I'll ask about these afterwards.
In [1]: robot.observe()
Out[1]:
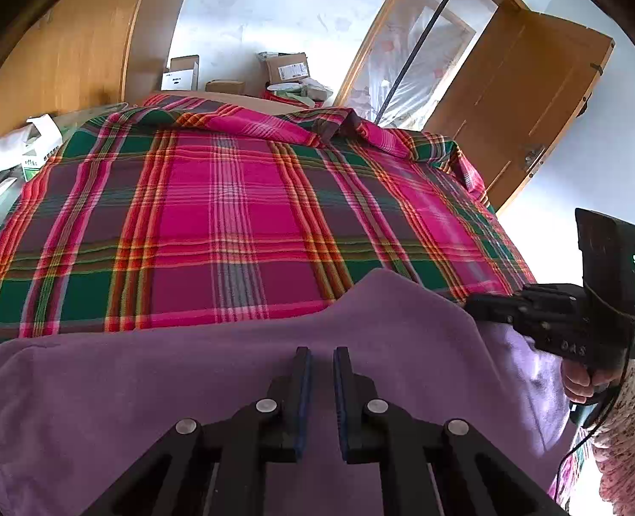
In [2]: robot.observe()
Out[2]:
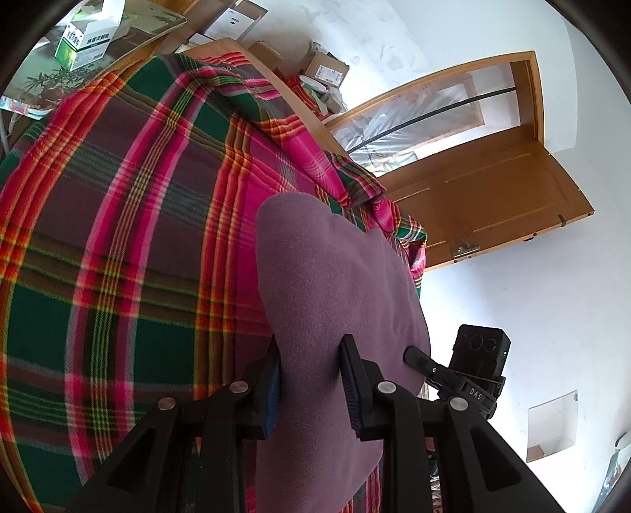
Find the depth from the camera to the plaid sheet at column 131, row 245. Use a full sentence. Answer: Seen from the camera, the plaid sheet at column 131, row 245 lies at a depth of 0.093 meters.
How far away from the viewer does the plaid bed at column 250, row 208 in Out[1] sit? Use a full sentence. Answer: The estimated depth of the plaid bed at column 250, row 208 in Out[1] from the camera is 0.215 meters.
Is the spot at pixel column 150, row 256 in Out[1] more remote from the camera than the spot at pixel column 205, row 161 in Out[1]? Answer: no
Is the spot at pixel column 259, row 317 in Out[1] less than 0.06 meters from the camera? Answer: no
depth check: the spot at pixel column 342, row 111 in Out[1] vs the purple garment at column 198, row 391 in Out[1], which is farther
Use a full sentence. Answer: When the spot at pixel column 342, row 111 in Out[1] and the purple garment at column 198, row 391 in Out[1] are compared by camera distance, the farther is the spot at pixel column 342, row 111 in Out[1].
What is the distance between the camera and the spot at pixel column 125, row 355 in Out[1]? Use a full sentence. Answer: Along the camera's viewing axis, the spot at pixel column 125, row 355 in Out[1] is 0.094 meters out.
